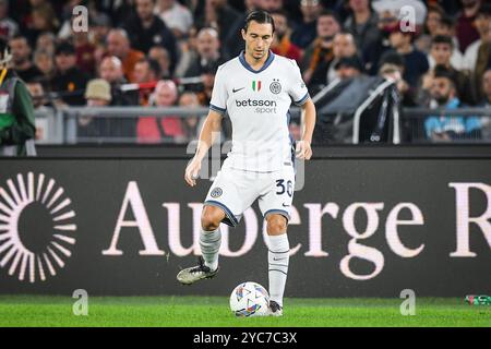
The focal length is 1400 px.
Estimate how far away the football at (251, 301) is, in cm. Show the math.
Endpoints: (229, 299), (268, 299)
True size ~ 30.1 cm
Size in the image = 268 - 229 = 39 px
Distance = focal length * true size / size in the image = 1400 * 30.1 / 39 = 1080.5 cm
